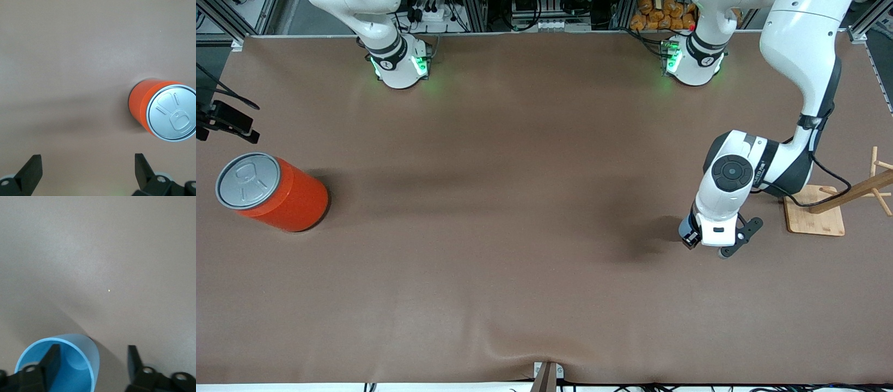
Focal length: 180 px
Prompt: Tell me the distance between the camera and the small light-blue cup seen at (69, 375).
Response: 25.4 cm

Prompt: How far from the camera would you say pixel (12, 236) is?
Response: 29.6 cm

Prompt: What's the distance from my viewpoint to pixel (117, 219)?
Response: 27.5 cm

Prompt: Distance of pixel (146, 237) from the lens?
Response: 26.7 cm

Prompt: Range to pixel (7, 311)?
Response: 28.9 cm

